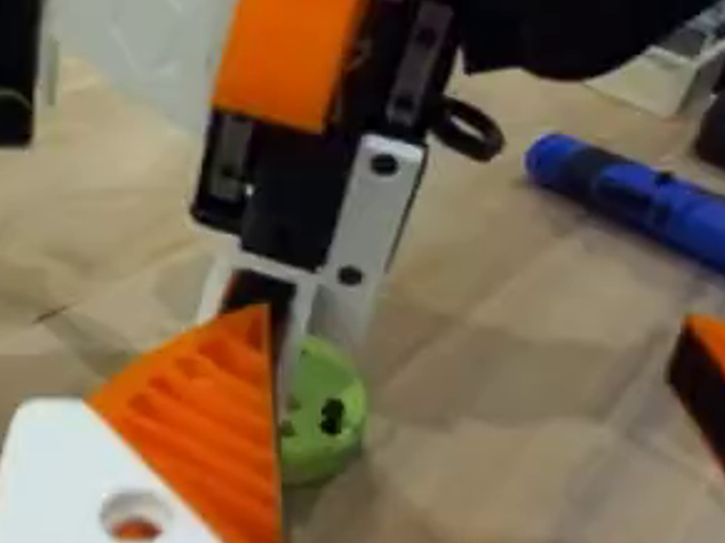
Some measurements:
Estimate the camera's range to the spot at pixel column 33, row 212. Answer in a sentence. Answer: Measured from the camera, the spot at pixel column 33, row 212 is 18.7 inches away.
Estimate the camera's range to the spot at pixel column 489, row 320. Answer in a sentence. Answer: Measured from the camera, the spot at pixel column 489, row 320 is 19.8 inches away.
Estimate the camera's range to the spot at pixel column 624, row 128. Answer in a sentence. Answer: Measured from the camera, the spot at pixel column 624, row 128 is 31.4 inches away.
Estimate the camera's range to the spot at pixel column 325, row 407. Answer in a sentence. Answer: Measured from the camera, the spot at pixel column 325, row 407 is 14.9 inches away.
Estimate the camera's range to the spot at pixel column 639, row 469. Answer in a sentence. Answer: Measured from the camera, the spot at pixel column 639, row 469 is 16.8 inches away.
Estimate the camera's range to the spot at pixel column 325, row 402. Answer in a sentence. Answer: Measured from the camera, the spot at pixel column 325, row 402 is 14.9 inches away.
